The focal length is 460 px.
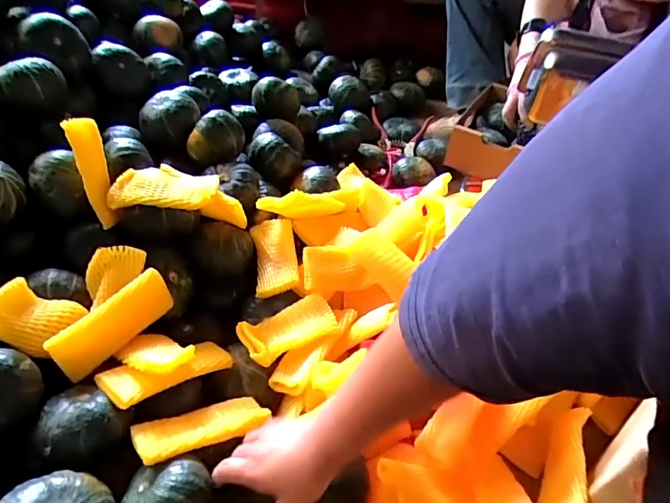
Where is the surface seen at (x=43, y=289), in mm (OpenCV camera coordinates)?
(-347, 46, 551)

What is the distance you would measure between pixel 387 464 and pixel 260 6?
131.9 cm

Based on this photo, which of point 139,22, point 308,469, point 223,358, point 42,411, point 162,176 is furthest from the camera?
point 139,22

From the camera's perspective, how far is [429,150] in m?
1.07

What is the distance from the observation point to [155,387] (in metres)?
0.50

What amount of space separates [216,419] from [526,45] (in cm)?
81.6

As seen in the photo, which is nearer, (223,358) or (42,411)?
(42,411)

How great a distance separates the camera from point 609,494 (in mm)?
473

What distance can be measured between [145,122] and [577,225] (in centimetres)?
74.2

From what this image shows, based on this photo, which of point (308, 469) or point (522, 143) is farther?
point (522, 143)

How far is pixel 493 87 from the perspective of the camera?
1.02m

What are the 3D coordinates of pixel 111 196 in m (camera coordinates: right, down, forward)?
(-0.297, -0.074, 0.615)

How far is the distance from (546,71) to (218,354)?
0.54 m

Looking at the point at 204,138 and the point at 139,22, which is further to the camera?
the point at 139,22

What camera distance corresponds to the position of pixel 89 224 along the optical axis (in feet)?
2.07

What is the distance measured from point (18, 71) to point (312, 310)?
1.701ft

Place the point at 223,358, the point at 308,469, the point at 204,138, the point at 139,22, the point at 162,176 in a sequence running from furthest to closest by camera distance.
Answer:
the point at 139,22 → the point at 204,138 → the point at 162,176 → the point at 223,358 → the point at 308,469

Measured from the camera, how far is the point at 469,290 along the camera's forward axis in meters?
0.24

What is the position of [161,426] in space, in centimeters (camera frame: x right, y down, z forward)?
(-18.5, 18.7, 49.4)

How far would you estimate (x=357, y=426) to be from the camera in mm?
394

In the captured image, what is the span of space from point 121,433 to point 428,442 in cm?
33.0

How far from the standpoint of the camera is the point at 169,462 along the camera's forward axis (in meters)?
0.46

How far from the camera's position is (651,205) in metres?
0.15
